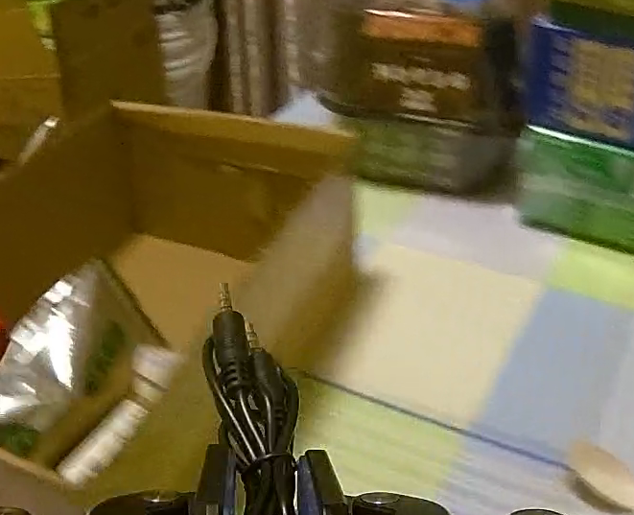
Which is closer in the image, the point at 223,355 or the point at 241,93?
the point at 223,355

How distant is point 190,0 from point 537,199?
119.0 cm

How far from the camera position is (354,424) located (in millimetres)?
454

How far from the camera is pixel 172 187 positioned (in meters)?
0.587

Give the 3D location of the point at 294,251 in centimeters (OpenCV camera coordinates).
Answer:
(-1.3, -0.3, 41.8)

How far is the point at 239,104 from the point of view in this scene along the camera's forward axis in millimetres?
1863

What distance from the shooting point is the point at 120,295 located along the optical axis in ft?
1.561

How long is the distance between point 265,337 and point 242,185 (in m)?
0.188

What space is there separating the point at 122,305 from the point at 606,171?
0.403 metres

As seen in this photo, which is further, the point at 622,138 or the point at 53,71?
the point at 53,71

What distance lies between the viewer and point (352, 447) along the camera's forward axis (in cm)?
43.7

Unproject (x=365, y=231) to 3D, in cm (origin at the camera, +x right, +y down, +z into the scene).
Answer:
(4.4, -2.3, 63.8)

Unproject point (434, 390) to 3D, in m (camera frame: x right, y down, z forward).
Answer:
(0.081, 0.090, 0.477)

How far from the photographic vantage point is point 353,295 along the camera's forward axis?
1.842 feet

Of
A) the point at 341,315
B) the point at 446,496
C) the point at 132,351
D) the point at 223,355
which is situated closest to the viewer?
the point at 223,355

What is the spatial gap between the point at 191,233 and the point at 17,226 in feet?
0.534

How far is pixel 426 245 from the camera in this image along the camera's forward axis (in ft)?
2.023

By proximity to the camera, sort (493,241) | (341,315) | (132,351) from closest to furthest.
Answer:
(132,351)
(341,315)
(493,241)

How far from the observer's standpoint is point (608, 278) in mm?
572

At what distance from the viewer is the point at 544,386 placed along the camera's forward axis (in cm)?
47.6

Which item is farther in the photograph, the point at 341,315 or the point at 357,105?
the point at 357,105

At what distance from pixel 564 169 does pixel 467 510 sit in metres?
0.319

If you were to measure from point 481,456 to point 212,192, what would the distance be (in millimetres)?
295
